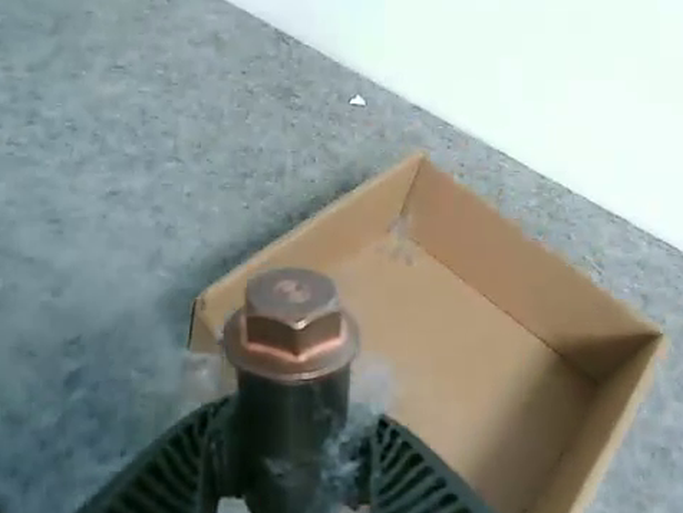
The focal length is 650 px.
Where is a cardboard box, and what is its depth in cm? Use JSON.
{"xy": [521, 365], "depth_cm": 32.9}
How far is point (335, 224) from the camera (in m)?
0.30
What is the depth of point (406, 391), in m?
0.30
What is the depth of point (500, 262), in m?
0.33
